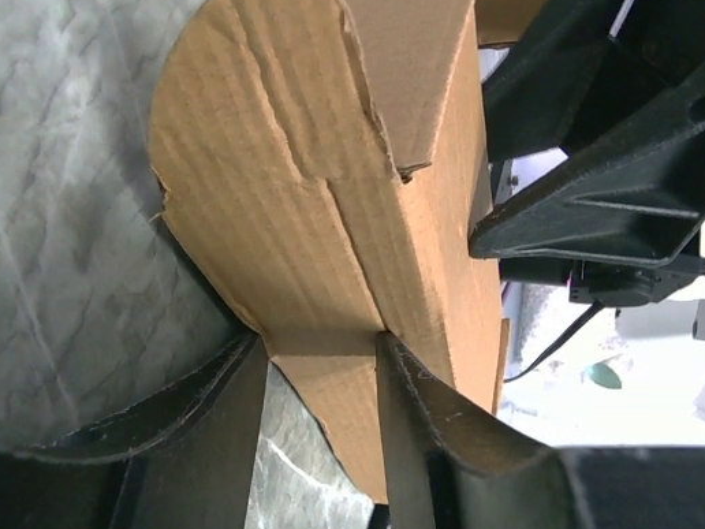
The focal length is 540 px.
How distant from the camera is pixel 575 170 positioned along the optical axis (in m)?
0.172

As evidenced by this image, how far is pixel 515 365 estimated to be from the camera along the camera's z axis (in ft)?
2.577

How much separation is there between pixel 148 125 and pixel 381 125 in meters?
0.051

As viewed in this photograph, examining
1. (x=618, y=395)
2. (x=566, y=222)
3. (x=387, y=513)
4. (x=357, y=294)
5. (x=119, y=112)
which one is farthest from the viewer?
(x=618, y=395)

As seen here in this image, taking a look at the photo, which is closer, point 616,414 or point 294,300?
point 294,300

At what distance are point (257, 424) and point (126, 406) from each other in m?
0.039

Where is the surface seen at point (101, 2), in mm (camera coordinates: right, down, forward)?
(-46, -48, 97)

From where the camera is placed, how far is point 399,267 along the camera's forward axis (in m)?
0.116

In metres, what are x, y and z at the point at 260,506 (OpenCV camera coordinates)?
(-0.029, 0.075, 0.162)

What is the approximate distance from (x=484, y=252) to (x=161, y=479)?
13.8 cm

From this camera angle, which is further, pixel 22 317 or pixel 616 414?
pixel 616 414

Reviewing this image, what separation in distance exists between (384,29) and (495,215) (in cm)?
7.6

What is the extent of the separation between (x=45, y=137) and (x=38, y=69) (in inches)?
0.43

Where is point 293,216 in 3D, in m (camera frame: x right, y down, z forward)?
(-0.012, -0.010, 0.108)

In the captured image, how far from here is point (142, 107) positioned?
108mm

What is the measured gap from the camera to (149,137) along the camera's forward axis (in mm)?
104

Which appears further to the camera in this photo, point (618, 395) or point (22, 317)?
point (618, 395)

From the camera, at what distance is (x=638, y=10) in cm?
19.7

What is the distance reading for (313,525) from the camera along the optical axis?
19.9cm

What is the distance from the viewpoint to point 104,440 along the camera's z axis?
7.0cm

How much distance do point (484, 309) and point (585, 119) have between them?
0.091m

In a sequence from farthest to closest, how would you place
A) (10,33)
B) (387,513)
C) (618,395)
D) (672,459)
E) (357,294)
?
(618,395), (387,513), (357,294), (10,33), (672,459)

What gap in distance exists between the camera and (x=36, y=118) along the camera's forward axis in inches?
3.43
